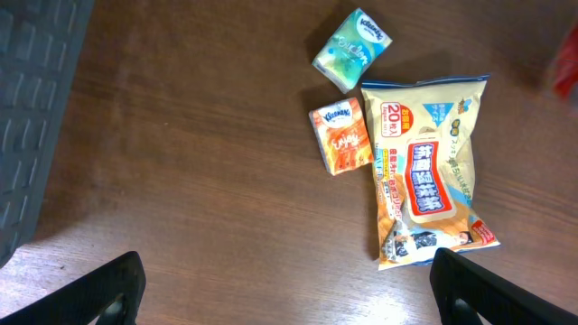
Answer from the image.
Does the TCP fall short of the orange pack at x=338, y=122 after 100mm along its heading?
Yes.

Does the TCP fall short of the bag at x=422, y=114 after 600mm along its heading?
No.

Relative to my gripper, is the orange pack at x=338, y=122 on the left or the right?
right

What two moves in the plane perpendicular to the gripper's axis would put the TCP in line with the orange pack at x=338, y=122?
51mm right; 26mm down.

